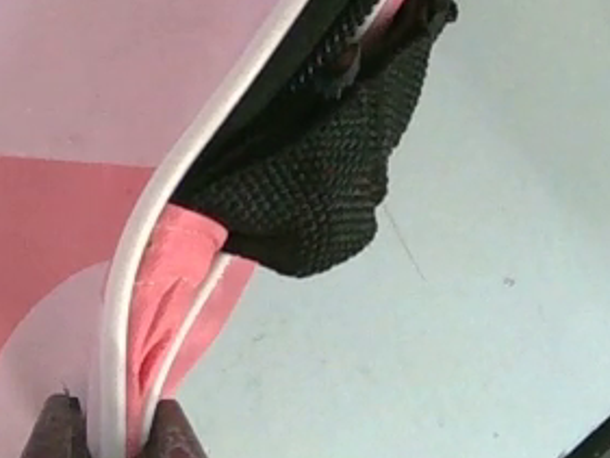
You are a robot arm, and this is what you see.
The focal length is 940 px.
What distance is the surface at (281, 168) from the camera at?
About 11.6 cm
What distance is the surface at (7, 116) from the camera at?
About 14.8 cm
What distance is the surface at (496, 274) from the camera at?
About 35.6 cm
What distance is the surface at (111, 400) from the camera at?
About 10.9 cm
